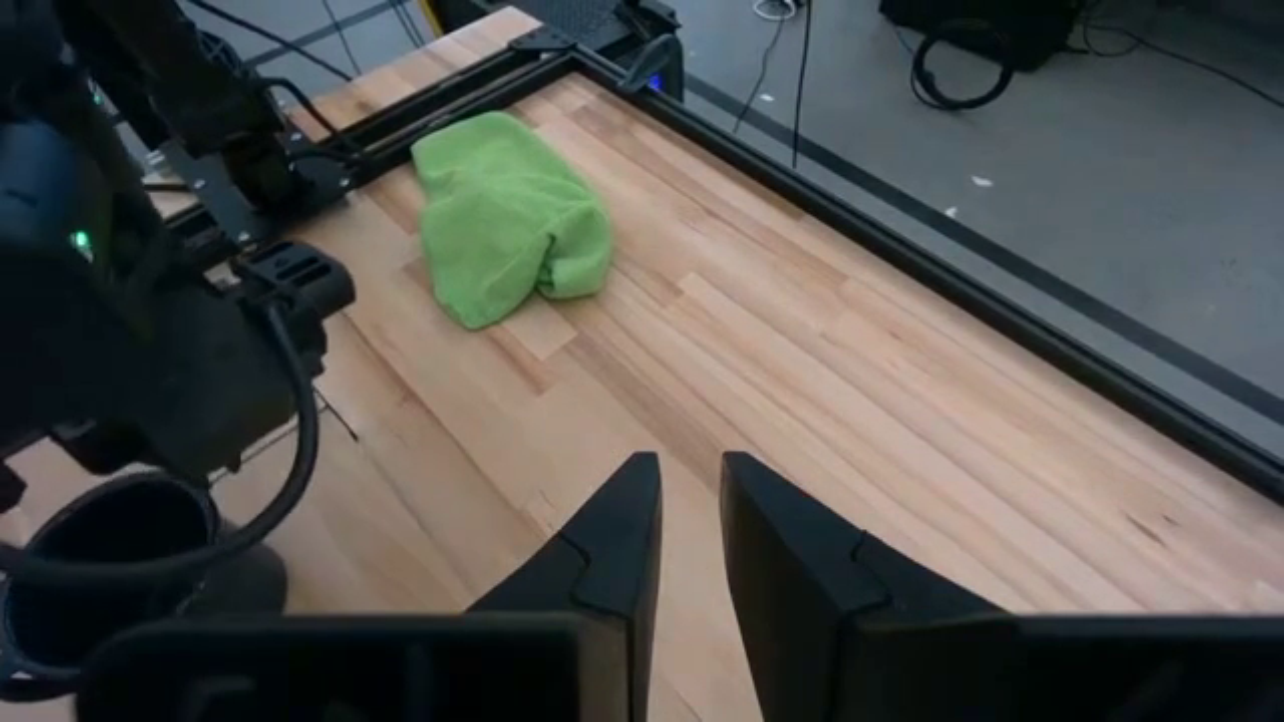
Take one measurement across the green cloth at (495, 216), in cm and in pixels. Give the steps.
Physical span ≈ 15.8 cm
Edges: (422, 239), (587, 189)
Span in the image = √((587 − 422)² + (239 − 189)²) = 172 px
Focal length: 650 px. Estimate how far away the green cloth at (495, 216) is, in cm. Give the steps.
Distance = focal length × physical span ÷ span in the image = 650 × 15.8 ÷ 172 = 59.7 cm
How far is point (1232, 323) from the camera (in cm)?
164.2
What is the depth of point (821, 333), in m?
0.549
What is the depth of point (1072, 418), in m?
0.497
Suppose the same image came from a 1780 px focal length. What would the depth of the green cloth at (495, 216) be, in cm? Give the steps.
Distance = focal length × physical span ÷ span in the image = 1780 × 15.8 ÷ 172 = 163.5 cm
